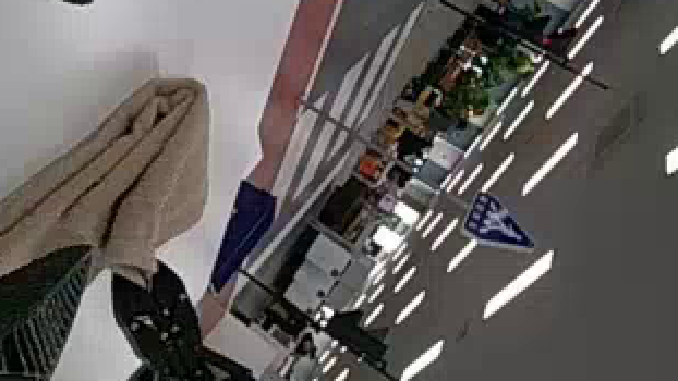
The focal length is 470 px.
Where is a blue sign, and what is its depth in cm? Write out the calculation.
Pixel: (491, 227)
Edge pixels: (470, 211), (532, 242)
Apparent size = sqrt((532 - 470)^2 + (242 - 211)^2) = 69 px
Physical size: about 46.7 cm
Depth = focal length * physical size / apparent size = 470 * 46.7 / 69 = 318.1 cm
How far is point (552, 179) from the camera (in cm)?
621.4
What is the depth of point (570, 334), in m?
3.645
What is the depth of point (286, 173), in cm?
505.1
